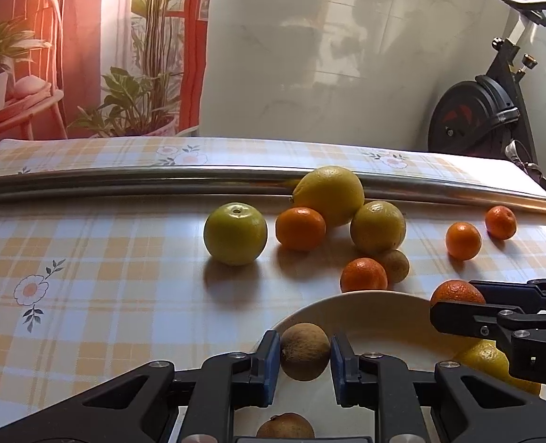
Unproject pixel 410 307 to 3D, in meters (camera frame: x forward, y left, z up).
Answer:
(0.223, -0.093, -0.057)

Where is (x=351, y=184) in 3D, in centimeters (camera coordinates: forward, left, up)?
(29.6, -6.6, 3.2)

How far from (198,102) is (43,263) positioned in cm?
102.2

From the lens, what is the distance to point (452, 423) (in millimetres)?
67

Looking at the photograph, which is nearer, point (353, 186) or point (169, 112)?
point (353, 186)

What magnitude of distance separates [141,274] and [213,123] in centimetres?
123.9

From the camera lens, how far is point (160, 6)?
82.3cm

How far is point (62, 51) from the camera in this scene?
66.4 cm

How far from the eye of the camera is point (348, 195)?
0.963ft

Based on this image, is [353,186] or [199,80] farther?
[199,80]

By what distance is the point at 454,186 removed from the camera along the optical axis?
0.372 meters

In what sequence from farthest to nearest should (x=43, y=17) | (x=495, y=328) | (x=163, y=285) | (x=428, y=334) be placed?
(x=43, y=17) > (x=163, y=285) > (x=428, y=334) > (x=495, y=328)

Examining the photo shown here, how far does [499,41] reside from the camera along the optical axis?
3.205ft

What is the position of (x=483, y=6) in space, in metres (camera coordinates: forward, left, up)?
(1.164, -0.893, 0.996)

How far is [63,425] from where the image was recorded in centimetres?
5.7

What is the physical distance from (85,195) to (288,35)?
1.185m

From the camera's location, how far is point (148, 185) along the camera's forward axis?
0.315 m

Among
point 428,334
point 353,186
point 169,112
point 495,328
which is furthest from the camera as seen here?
point 169,112

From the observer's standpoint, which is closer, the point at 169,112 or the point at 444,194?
the point at 444,194

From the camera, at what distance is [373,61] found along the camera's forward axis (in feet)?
4.433

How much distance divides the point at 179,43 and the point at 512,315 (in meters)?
1.075

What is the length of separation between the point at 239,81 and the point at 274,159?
1.023m

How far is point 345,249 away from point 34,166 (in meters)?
0.372
